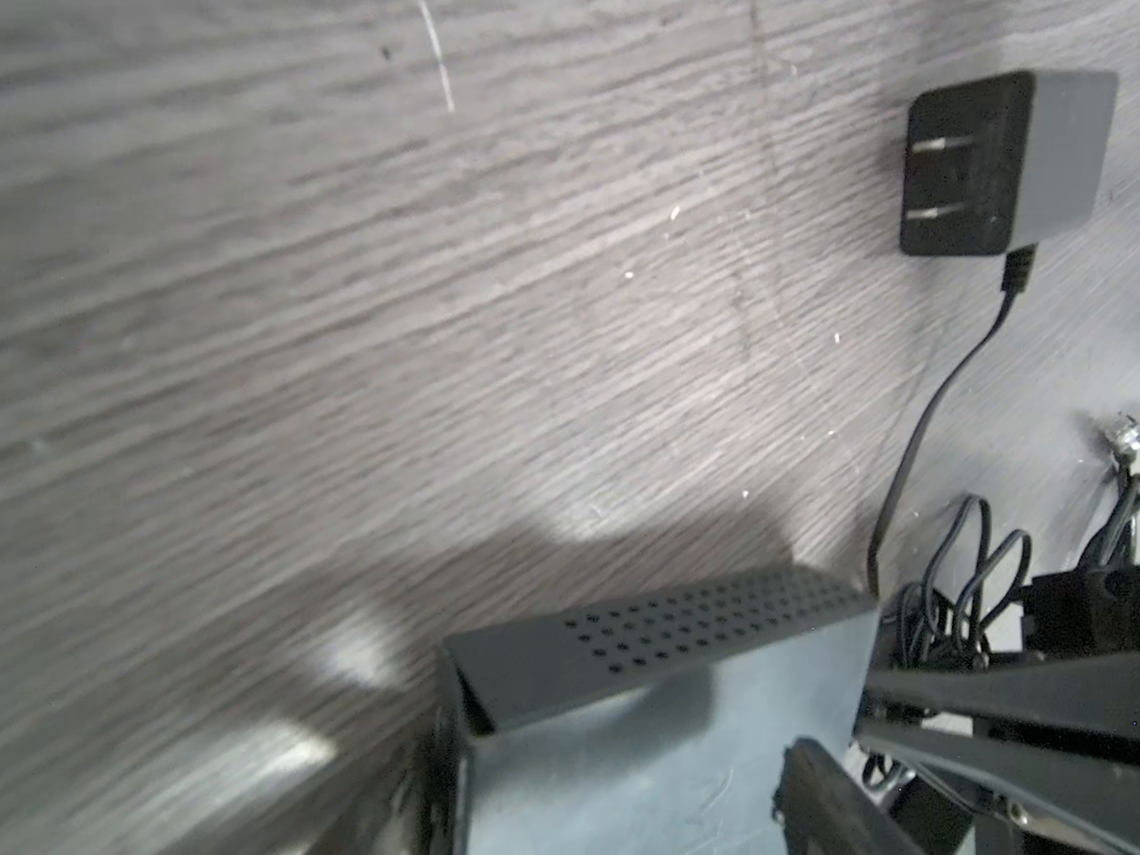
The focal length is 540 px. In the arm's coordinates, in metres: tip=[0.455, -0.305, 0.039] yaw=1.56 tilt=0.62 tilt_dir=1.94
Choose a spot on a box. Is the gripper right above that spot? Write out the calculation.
Box: pixel (608, 841)
Spot straight below the gripper: (598, 780)
Gap right in the picture ~ -0.001 m
Gap up in the picture ~ -0.009 m
Picture right, in the arm's axes = (cos(yaw), sin(yaw)) = (cos(1.56), sin(1.56)) = (0.011, 1.000)
Picture up, in the arm's axes = (-sin(yaw), cos(yaw)) = (-1.000, 0.011)
Move = gap right * picture right + gap up * picture up = -0.001 * (0.011, 1.000) + (-0.009) * (-1.000, 0.011) = (0.009, -0.001) m
New position = tip + move = (0.455, -0.305) + (0.009, -0.001) = (0.464, -0.306) m
Length of the move = sqrt(0.009**2 + (-0.001)**2) = 0.009 m
Lined up (within 0.02 m)? 0.009 < 0.02, so yes
